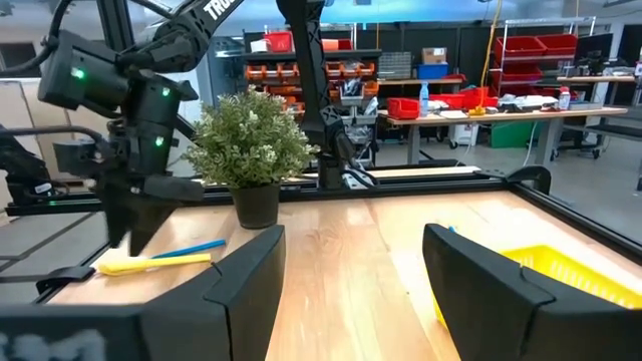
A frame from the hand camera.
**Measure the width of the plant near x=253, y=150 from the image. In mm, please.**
179 mm

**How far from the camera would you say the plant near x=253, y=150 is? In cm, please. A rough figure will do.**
45 cm

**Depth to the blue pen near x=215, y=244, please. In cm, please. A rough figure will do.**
49 cm

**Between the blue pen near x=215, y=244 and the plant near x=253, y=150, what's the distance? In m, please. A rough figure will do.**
0.16 m

